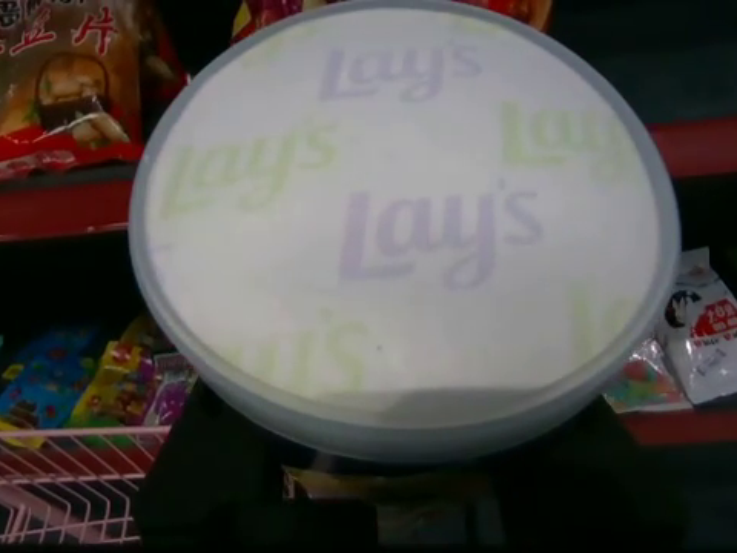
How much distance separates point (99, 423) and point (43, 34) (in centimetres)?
49.0

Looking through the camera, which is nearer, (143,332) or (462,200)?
(462,200)

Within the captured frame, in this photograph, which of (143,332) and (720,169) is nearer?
(720,169)

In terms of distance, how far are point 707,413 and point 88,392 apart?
0.846 meters

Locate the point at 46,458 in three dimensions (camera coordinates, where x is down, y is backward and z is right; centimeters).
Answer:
(18.4, -48.3, -32.5)

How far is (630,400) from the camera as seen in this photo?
0.666 m

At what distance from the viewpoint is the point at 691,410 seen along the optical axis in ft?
2.172

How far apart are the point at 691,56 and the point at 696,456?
33.70 inches

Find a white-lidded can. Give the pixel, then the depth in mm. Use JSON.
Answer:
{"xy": [404, 231], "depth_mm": 70}

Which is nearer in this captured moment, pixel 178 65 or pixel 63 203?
pixel 63 203

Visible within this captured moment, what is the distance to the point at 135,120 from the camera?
0.431 meters

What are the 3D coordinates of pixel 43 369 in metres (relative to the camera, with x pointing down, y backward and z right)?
(0.147, -0.755, -0.511)

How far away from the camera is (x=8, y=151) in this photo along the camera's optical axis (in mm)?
409

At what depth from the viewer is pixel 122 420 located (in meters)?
0.675

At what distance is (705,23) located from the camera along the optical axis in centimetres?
53.6

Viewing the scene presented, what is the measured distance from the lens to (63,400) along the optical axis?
2.359 feet

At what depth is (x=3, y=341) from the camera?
84.7 centimetres

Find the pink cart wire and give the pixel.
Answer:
(3, 476)
